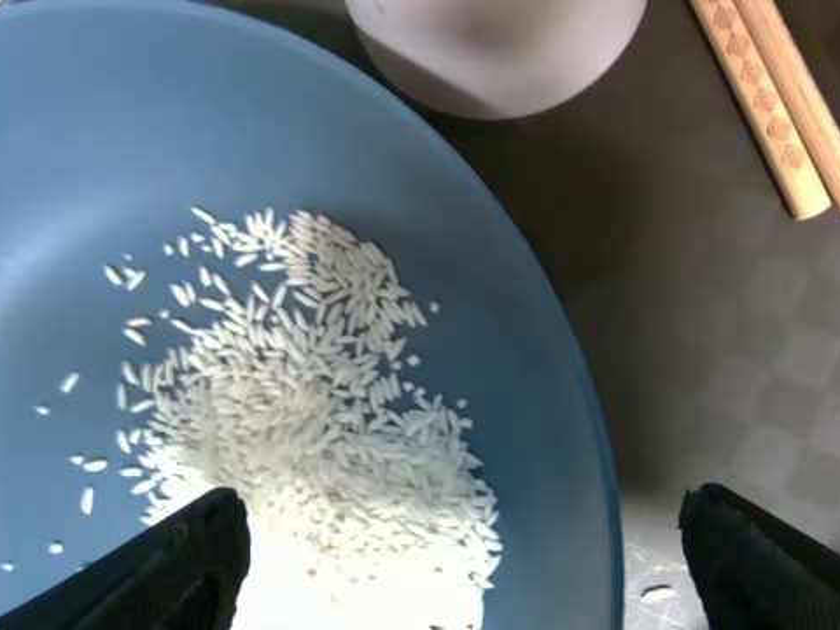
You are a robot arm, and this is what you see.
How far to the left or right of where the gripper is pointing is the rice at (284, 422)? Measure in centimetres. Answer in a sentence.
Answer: The sideways correction needed to align the end effector with the rice at (284, 422) is 4.3 cm to the left.
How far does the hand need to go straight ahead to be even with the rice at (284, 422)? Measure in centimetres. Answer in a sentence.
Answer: The forward offset of the rice at (284, 422) from the gripper's fingertips along the tool axis is 4.4 cm.
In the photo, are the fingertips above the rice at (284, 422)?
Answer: No.
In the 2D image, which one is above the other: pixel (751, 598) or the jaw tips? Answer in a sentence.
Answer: In the 2D image, the jaw tips are above pixel (751, 598).
